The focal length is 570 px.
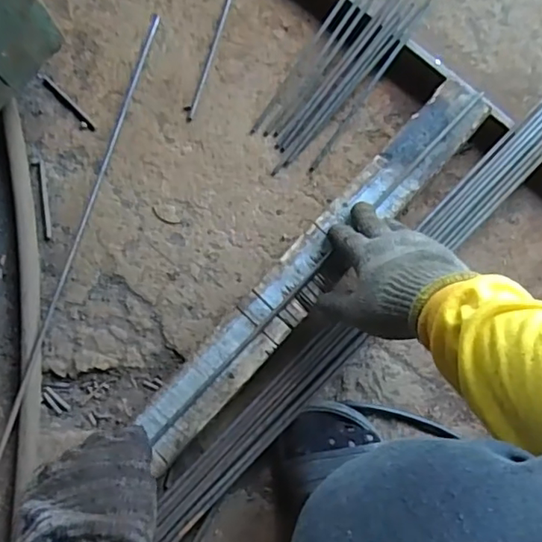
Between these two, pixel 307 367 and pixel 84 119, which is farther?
pixel 84 119

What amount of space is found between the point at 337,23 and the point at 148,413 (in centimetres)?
47.2

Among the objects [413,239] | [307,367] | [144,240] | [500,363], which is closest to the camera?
[500,363]

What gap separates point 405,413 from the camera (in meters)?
0.582

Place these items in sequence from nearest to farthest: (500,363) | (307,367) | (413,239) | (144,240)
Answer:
(500,363) < (413,239) < (307,367) < (144,240)

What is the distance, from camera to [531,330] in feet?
1.079

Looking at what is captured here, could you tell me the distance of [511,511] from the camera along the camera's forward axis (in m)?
0.160

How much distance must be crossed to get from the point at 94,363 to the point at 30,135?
10.53 inches

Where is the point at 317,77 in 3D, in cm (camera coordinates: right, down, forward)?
(5.3, -22.1, 65.0)

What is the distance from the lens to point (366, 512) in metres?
0.176

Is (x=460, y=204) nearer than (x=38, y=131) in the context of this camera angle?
Yes

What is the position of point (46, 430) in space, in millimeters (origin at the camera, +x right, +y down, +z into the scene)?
(-227, 162, 587)

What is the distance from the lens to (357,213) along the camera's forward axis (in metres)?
0.552

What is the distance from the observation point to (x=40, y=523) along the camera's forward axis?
0.414 m

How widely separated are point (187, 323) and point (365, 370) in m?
0.194

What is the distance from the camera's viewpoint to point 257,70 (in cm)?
66.7

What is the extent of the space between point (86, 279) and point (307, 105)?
12.20 inches

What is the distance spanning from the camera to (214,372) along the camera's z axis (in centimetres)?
54.2

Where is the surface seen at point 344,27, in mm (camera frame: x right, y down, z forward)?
(84, -278, 649)

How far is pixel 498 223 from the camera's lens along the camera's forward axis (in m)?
0.619

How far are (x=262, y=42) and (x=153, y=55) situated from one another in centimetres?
12.8

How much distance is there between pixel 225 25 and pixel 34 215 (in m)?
0.312
